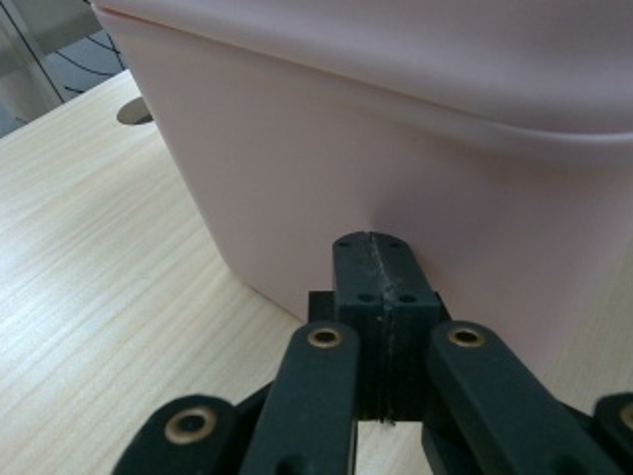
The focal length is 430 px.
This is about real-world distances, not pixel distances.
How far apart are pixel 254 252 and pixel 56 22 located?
4.939 ft

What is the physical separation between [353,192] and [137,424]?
0.137m

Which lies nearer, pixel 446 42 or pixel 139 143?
pixel 446 42

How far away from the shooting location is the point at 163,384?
18.2 centimetres

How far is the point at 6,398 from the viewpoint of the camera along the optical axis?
18.9cm

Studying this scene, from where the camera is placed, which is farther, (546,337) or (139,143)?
(139,143)

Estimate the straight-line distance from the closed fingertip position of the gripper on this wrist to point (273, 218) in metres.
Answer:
0.053

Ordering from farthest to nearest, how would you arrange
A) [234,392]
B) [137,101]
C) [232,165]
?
[137,101], [234,392], [232,165]

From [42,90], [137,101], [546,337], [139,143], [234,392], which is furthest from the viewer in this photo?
[42,90]

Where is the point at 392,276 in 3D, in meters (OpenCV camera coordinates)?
(0.016, 0.008, 0.087)

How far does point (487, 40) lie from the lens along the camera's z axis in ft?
0.201

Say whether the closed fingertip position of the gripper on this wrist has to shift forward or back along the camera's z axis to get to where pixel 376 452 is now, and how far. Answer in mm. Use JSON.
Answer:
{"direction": "forward", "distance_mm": 39}

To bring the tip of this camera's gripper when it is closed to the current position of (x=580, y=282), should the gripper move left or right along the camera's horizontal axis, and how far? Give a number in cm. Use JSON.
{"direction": "right", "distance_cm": 3.8}

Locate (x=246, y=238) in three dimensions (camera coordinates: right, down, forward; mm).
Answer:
(-29, 0, 181)

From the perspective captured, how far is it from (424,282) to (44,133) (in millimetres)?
366

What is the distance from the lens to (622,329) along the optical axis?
0.169 meters

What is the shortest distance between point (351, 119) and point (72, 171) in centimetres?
28.3

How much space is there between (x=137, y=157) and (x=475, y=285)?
27.4 cm

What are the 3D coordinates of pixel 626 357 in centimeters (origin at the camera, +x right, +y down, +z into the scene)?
(12.1, 4.7, 16.1)

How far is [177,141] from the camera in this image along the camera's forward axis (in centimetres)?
16.6

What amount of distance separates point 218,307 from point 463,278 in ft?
0.459

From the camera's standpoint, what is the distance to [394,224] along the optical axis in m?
0.097

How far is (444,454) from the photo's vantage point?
2.76 inches

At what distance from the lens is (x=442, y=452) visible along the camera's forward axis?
0.071m

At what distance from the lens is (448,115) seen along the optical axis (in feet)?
0.230

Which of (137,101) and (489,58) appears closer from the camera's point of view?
(489,58)

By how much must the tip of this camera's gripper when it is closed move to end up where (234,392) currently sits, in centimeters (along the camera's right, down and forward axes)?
(-4.7, 5.5, 6.2)
